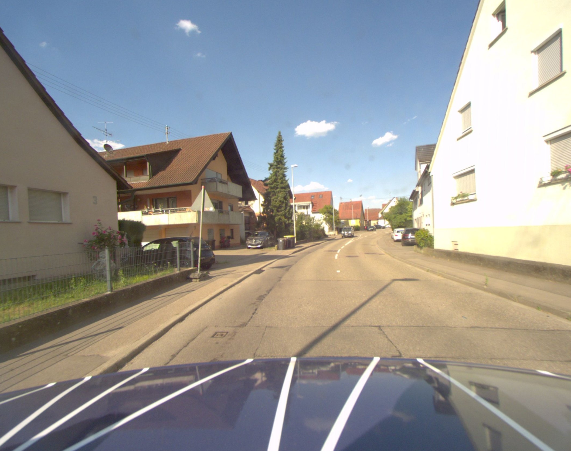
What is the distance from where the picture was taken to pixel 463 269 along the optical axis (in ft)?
30.6

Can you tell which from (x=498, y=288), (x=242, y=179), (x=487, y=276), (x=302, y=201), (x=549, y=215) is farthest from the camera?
(x=302, y=201)

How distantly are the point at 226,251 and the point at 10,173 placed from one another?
15.1 meters

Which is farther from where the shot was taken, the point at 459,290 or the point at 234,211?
the point at 234,211

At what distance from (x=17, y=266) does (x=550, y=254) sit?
14209 mm

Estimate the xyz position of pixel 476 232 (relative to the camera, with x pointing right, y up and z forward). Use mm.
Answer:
(7234, -259, 9013)

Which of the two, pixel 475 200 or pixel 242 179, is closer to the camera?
pixel 475 200

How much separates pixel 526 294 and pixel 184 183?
18.6 m

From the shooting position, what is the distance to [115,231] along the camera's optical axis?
31.6 ft

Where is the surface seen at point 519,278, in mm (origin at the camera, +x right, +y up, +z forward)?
(6919, -1570, 6937)

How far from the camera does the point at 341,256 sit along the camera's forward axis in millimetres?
21391

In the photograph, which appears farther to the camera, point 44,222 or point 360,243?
point 360,243

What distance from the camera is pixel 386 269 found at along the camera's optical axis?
13.2m

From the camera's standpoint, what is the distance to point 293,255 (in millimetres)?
16601

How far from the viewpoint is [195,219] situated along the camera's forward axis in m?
18.3

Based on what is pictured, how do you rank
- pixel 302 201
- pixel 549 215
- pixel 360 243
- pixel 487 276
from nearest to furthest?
pixel 549 215 < pixel 487 276 < pixel 360 243 < pixel 302 201

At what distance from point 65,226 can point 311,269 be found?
35.7 feet

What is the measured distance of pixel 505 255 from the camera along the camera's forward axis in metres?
7.61

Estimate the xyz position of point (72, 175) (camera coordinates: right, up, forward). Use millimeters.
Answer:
(-6947, 1639, 8394)

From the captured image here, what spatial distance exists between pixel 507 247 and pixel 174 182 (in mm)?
19054

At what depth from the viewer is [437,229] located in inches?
464

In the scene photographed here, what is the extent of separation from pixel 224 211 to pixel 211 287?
1823 cm

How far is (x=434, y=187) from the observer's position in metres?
12.0
